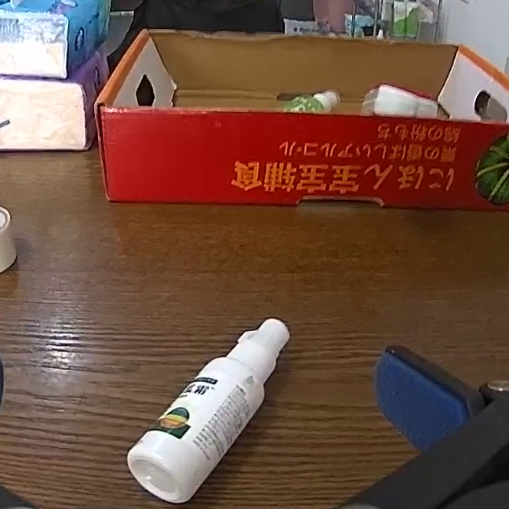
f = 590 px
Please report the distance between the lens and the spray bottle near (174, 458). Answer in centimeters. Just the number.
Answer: 19.0
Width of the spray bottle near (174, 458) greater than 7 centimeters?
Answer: nope
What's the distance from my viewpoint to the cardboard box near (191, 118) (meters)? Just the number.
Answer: 0.363
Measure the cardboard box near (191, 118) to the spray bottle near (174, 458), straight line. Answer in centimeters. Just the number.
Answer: 22.5
